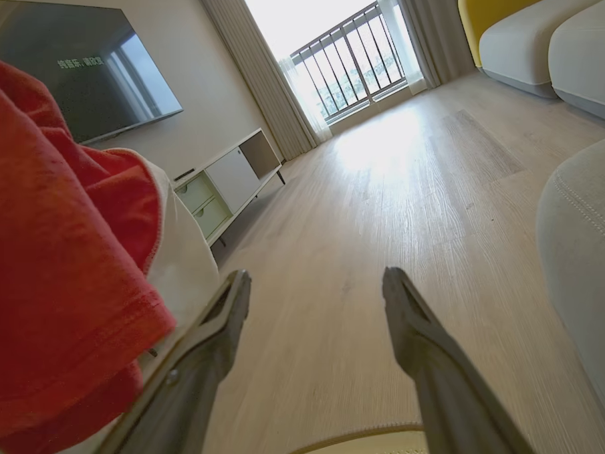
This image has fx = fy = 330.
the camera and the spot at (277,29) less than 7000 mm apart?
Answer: Yes
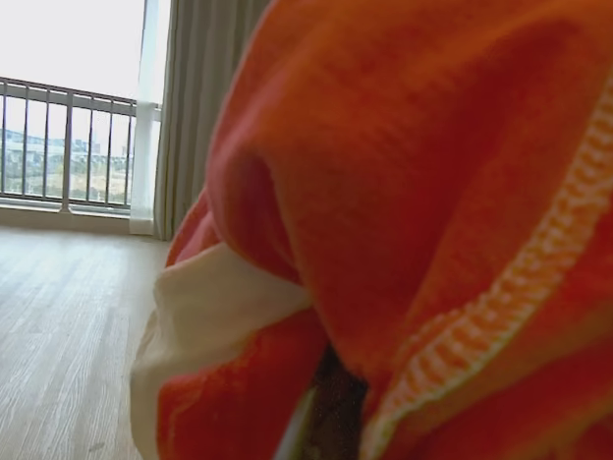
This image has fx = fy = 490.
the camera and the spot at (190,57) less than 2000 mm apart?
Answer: No
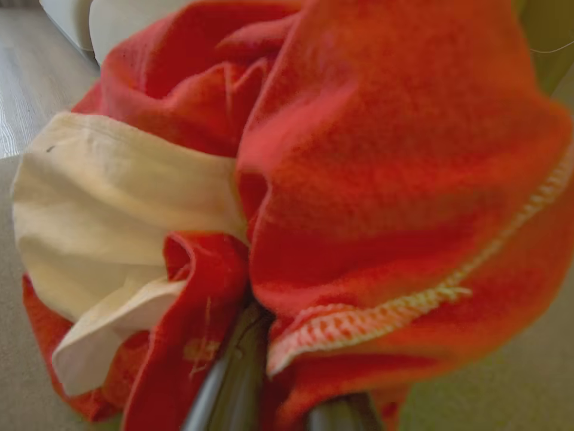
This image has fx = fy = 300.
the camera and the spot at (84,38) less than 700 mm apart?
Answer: No
